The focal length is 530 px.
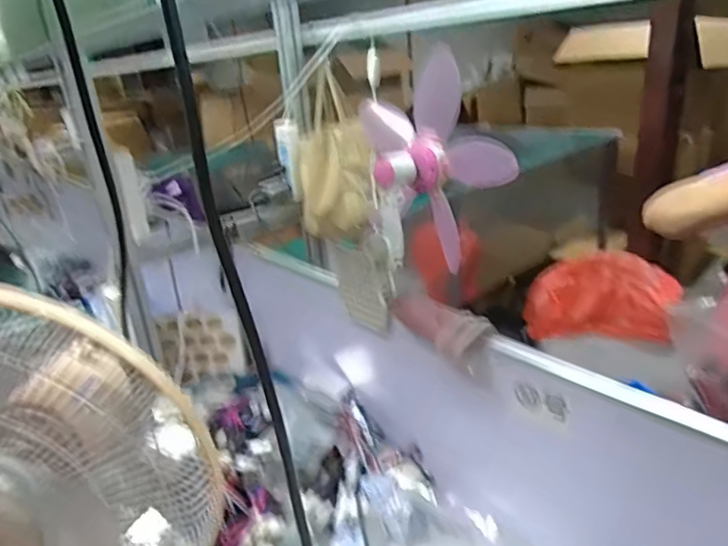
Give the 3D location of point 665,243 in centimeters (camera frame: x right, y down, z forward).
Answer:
(146.6, -14.2, 257.3)

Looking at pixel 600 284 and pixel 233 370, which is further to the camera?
pixel 600 284

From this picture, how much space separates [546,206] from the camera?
7.771 ft

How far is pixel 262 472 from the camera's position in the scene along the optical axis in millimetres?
814

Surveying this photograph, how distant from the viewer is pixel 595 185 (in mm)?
2327

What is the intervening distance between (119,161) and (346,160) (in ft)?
1.447

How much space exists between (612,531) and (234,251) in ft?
2.660

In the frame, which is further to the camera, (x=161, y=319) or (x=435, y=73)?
(x=161, y=319)

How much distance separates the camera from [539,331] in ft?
5.597

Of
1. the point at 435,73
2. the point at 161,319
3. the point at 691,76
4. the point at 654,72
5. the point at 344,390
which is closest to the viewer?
the point at 435,73

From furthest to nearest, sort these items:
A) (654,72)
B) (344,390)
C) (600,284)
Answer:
(654,72)
(600,284)
(344,390)

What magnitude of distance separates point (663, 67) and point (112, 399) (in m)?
2.277

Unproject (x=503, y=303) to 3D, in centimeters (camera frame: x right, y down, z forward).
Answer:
(72.3, 16.0, 274.2)

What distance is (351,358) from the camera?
930mm

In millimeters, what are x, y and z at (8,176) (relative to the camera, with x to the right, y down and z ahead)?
(-1535, -415, 2284)

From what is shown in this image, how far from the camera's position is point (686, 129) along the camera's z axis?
2447mm

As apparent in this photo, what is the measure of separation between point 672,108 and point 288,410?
89.37 inches

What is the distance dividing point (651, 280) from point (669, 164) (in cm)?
96.2

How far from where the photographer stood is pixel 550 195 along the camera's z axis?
2335 millimetres

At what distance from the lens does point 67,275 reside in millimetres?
2106

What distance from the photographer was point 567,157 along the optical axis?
2237mm

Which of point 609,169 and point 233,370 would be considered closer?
point 233,370

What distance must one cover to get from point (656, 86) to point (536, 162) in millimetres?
532
